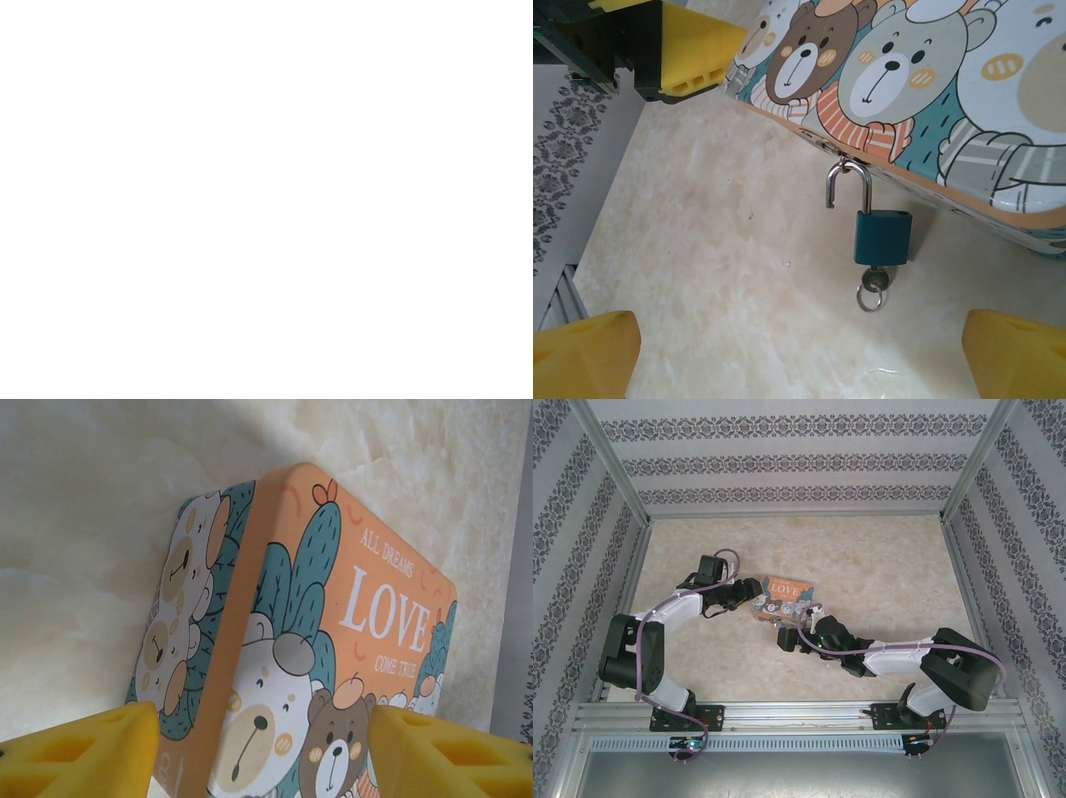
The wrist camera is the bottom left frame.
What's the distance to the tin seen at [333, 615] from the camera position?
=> about 12.5 centimetres
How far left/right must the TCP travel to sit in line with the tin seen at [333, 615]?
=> right by 2.6 centimetres
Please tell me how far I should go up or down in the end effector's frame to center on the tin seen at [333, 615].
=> up by 1.2 centimetres
